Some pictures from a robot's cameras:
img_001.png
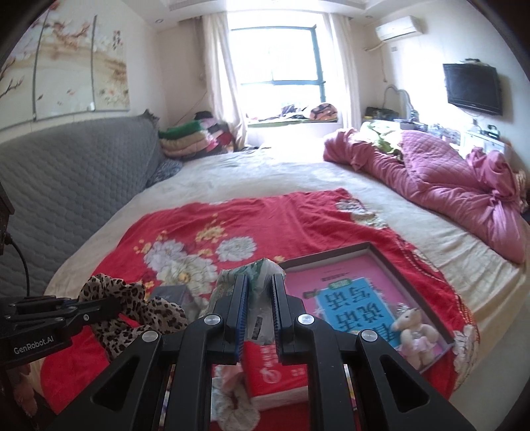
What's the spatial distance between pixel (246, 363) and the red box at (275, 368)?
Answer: About 3.1 centimetres.
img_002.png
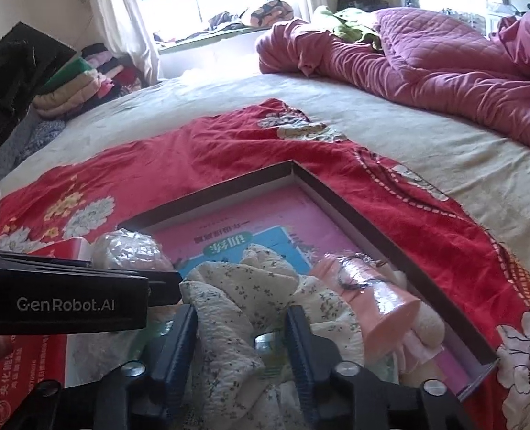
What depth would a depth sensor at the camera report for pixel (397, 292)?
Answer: About 13.2 centimetres.
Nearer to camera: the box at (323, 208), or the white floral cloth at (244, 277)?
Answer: The white floral cloth.
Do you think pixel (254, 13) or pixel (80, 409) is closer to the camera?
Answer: Pixel (80, 409).
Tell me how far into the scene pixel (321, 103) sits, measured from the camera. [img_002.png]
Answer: About 66.3 centimetres.
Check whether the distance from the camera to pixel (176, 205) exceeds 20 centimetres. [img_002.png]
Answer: Yes.
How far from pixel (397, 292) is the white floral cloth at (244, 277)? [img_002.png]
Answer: About 7.5 centimetres.
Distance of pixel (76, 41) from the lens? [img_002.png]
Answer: About 198.9 centimetres.
